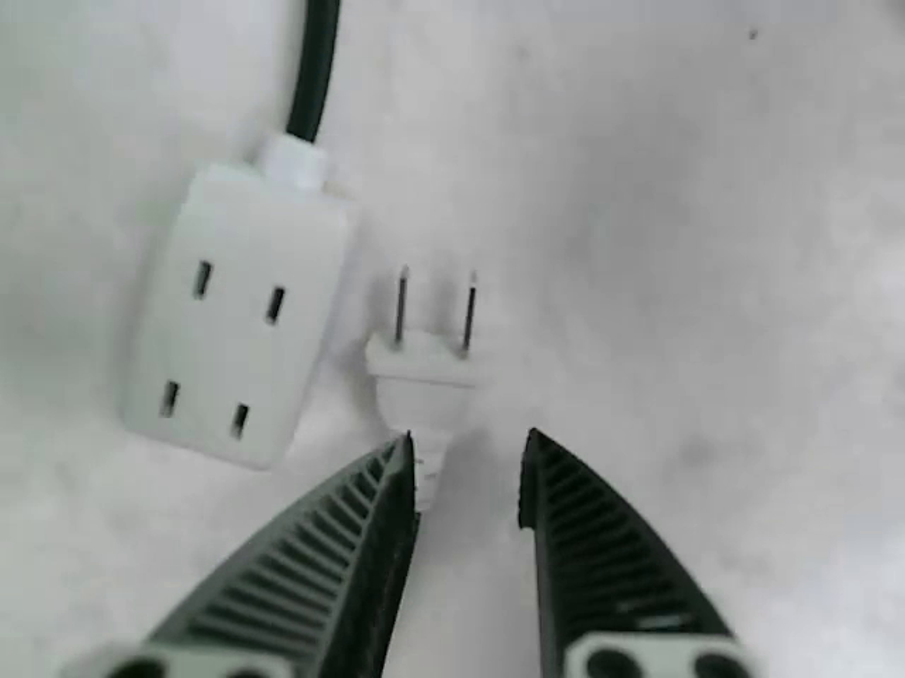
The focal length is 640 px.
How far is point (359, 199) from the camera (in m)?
0.120
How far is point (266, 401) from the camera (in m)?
0.131
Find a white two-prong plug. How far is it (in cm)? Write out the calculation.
Pixel: (426, 373)
Edge pixels: (376, 389), (473, 389)
Span in pixels = 473 - 376 = 97 px
Real span ≈ 2.0 cm
Depth = focal length * real span / span in pixels = 640 * 2.0 / 97 = 13.2 cm
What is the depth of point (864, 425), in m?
0.143
